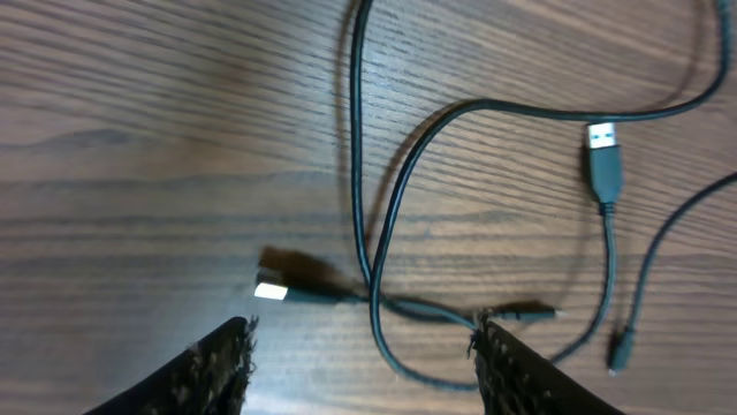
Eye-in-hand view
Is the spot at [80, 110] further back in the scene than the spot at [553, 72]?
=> No.
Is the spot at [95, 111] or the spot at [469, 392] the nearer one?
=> In the depth comparison of the spot at [95, 111] and the spot at [469, 392], the closer one is the spot at [95, 111].
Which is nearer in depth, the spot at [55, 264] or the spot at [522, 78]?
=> From the camera's viewpoint, the closer of the spot at [55, 264] and the spot at [522, 78] is the spot at [55, 264].
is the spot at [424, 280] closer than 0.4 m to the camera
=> Yes.
